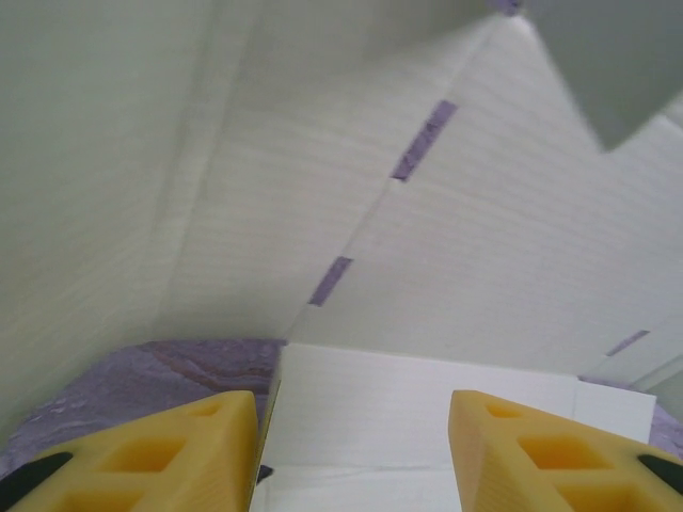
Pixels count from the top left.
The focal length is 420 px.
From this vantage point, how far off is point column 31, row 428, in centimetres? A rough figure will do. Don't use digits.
Fourteen centimetres

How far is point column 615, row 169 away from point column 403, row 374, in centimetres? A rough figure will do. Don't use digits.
Nine centimetres

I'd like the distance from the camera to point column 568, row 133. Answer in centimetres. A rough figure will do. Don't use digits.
Nine centimetres

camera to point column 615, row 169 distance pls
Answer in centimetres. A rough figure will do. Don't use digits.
Ten centimetres

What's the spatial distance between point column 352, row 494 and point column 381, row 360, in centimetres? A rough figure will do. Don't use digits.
Five centimetres

